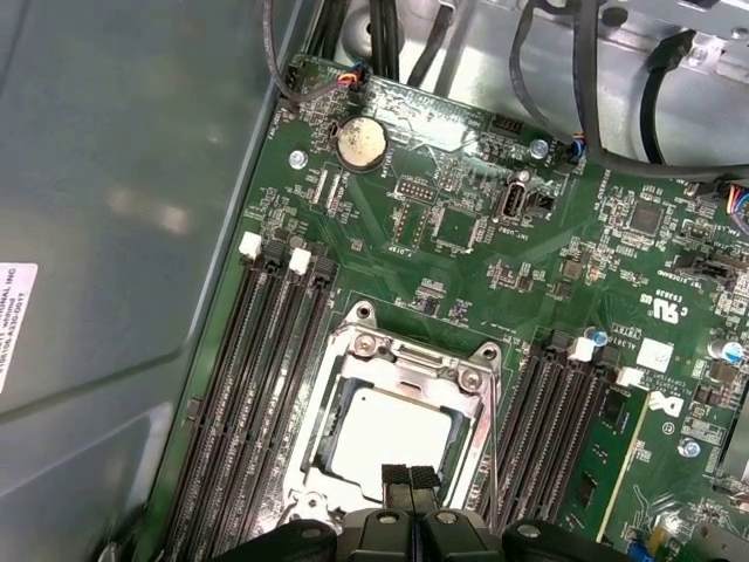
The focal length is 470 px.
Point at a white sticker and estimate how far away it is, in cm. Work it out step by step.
Location: (653, 356)
Edges: (640, 350), (669, 360)
Size in pixels = sqrt((669 - 640)^2 + (360 - 350)^2) = 31 px
True size ≈ 1.3 cm
Distance = focal length * true size / size in pixels = 470 * 1.3 / 31 = 19.7 cm
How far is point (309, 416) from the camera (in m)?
0.196
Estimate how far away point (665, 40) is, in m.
0.199
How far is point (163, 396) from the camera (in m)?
0.183
